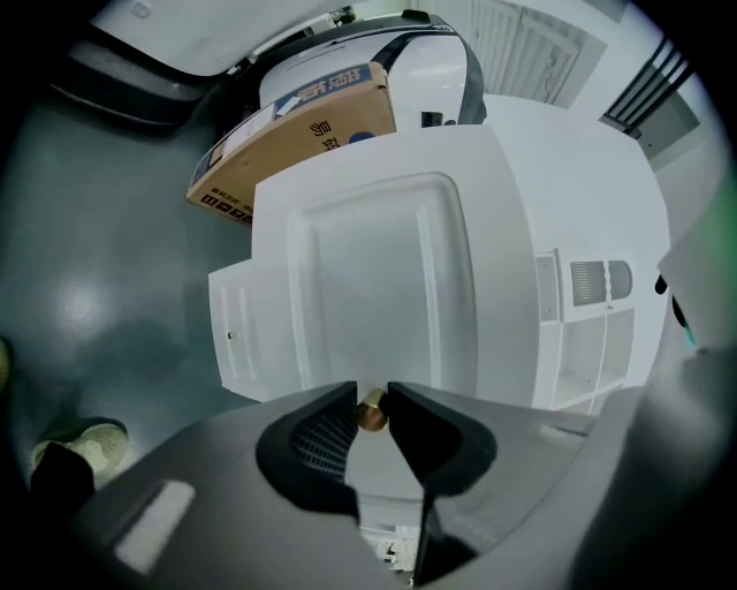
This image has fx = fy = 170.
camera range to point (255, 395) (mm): 399
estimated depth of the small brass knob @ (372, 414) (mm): 86
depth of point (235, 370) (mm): 423
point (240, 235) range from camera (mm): 609
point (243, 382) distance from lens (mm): 412
